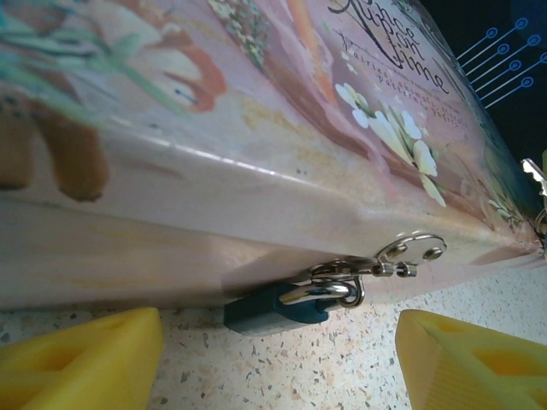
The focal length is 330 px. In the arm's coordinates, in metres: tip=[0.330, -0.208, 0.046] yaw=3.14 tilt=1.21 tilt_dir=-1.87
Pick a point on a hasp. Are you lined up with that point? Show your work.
Hasp: pixel (402, 256)
Spot straight below the gripper: (272, 328)
Error right in the image ≈ 0.009 m
Error up in the image ≈ 0.009 m
Image right, in the arm's axes = (cos(yaw), sin(yaw)) = (cos(3.14), sin(3.14)) = (-1.000, 0.002)
Image up, in the arm's axes = (-sin(yaw), cos(yaw)) = (-0.002, -1.000)
Move = error right × image right + error up × image up = 0.009 × (-1.000, 0.002) + 0.009 × (-0.002, -1.000) = (-0.009, -0.009) m
New position = tip + move = (0.330, -0.208) + (-0.009, -0.009) = (0.321, -0.217) m
Distance to move = √((-0.009)² + (-0.009)²) = 0.013 m
Lined up (within 0.02 m)? 0.013 < 0.02, so yes
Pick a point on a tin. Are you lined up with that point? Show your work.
Tin: pixel (256, 102)
Spot straight below the gripper: (272, 328)
Error right in the image ≈ -0.042 m
Error up in the image ≈ 0.014 m
Image right, in the arm's axes = (cos(yaw), sin(yaw)) = (cos(3.14), sin(3.14)) = (-1.000, 0.002)
Image up, in the arm's axes = (-sin(yaw), cos(yaw)) = (-0.002, -1.000)
Move = error right × image right + error up × image up = -0.042 × (-1.000, 0.002) + 0.014 × (-0.002, -1.000) = (0.042, -0.014) m
New position = tip + move = (0.330, -0.208) + (0.042, -0.014) = (0.372, -0.222) m
Distance to move = √(0.042² + (-0.014)²) = 0.044 m
Lined up (within 0.02 m)? 0.044 ≥ 0.02, so no
